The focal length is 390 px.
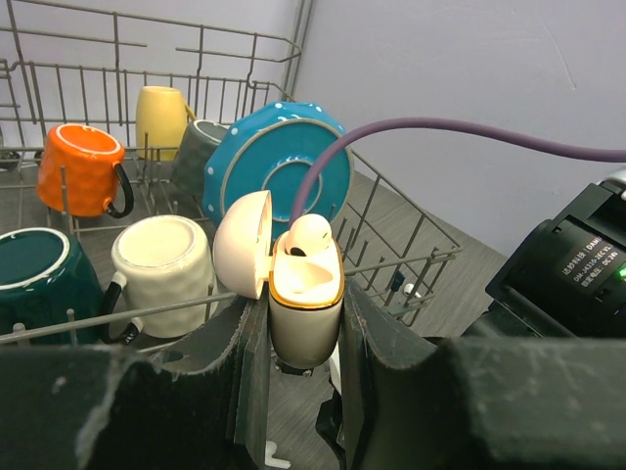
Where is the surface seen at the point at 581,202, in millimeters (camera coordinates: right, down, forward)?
(144, -19, 204)

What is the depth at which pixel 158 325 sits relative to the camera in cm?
35.1

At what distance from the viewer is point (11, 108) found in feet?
1.765

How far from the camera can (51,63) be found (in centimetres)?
57.4

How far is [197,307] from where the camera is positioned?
1.172 ft

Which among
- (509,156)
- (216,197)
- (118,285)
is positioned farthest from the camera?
(509,156)

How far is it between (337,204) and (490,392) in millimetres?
465

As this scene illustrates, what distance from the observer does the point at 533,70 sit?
2.193 feet

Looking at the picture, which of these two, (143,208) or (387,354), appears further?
(143,208)

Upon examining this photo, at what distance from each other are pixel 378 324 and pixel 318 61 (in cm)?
94.4

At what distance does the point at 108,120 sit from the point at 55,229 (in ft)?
1.181

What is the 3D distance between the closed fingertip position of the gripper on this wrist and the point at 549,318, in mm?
145

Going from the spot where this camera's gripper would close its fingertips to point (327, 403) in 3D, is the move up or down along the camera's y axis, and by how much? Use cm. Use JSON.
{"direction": "down", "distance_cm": 9.6}

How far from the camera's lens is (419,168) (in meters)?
0.849

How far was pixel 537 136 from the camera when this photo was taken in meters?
0.692

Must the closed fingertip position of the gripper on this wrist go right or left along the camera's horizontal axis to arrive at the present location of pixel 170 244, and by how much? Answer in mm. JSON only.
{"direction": "left", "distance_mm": 124}

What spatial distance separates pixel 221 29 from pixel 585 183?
2.205 ft

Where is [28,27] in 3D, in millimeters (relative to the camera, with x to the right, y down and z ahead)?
(-402, -294, 536)

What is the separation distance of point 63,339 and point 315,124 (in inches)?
12.13

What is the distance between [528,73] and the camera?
2.210 ft

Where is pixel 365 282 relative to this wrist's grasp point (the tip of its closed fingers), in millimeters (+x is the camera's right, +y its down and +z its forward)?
(77, 47, 404)

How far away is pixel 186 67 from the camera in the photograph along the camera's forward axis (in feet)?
2.462

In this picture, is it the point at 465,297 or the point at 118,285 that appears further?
the point at 465,297

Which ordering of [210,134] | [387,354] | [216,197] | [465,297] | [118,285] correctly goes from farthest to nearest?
[465,297], [210,134], [216,197], [118,285], [387,354]

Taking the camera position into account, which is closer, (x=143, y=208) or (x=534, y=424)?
(x=534, y=424)

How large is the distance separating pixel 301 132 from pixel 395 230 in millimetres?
358

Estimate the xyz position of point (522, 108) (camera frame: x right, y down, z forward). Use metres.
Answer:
(0.381, -0.235, 0.694)
